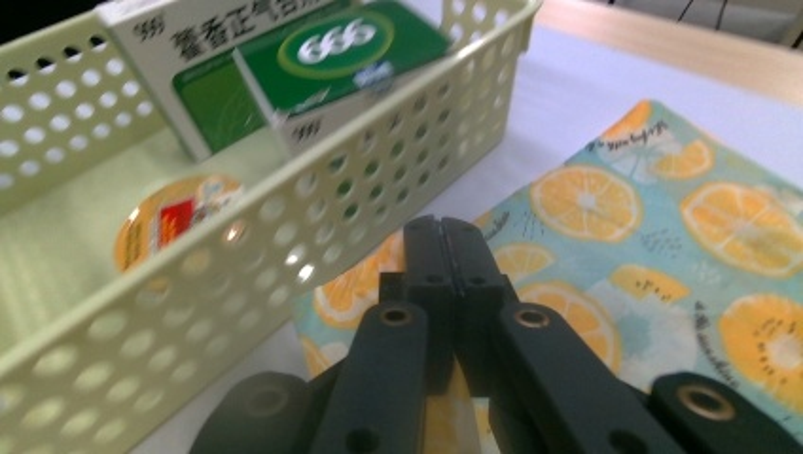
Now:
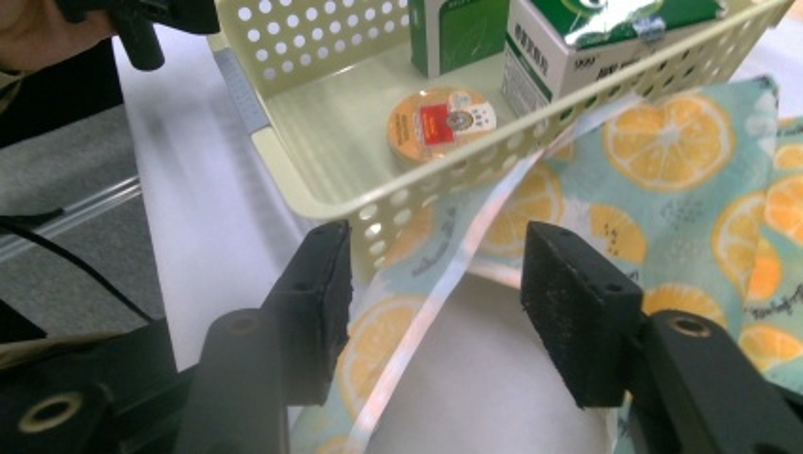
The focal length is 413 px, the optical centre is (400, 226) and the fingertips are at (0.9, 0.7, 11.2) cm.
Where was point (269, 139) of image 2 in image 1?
out of view
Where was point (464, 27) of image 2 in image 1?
[221, 97]
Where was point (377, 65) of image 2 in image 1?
[141, 155]
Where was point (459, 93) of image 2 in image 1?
[211, 181]
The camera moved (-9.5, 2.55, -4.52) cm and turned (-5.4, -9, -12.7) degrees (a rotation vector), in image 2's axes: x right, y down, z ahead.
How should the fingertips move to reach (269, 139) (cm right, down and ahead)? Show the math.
In image 1: out of view, so can't triangulate
Estimated depth ≈ 18.4 cm
Right of the camera = (x - centre x) × depth / focal length = (269 - 400) × 18.4 / 413 = -5.8 cm
Down from the camera = (y - centre y) × depth / focal length = (139 - 226) × 18.4 / 413 = -3.9 cm
Offset = (right, down, depth) - fingertips = (-5.8, -3.9, 18.4) - (0.9, 0.7, 11.2) = (-6.7, -4.6, 7.2) cm
Between the fingers? no
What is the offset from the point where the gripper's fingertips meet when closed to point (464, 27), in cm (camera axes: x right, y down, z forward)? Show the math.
In image 1: (221, 97)
Lens distortion: small
With the camera's turn undone = (221, 97) rotated by (5.4, 9, 12.7) degrees = (324, 31)
Disparity in x = 324 - 464 = -140 px
Pixels from centre = 324 - 400 = -76 px
Depth = (focal length × move right - pixels from centre × move ahead) / disparity = (413 × (-9.5) - (-76) × (-4.52)) / (-140) = (-3923.5 - 343.52) / (-140) = -4267.02 / (-140) = 30.5 cm
Right of the camera ≈ 4.7 cm
Down from the camera ≈ -14.8 cm
Offset = (right, down, depth) - fingertips = (4.7, -14.8, 30.5) - (0.9, 0.7, 11.2) = (3.8, -15.5, 19.3) cm
Between the fingers? no
